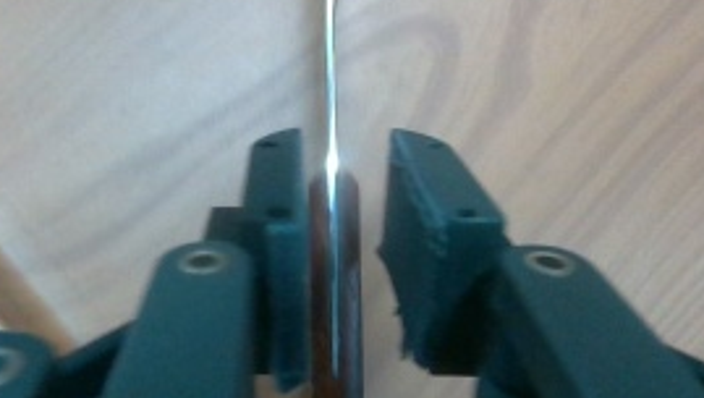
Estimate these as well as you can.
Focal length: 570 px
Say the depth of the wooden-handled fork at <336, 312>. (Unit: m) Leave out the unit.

0.12

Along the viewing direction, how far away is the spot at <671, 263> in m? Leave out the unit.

0.15

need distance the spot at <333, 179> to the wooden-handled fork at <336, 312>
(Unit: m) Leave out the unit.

0.03

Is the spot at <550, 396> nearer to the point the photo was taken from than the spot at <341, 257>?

Yes.

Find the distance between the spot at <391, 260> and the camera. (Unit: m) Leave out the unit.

0.11

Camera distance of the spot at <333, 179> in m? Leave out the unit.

0.13

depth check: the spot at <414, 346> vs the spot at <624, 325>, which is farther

spot at <414, 346>

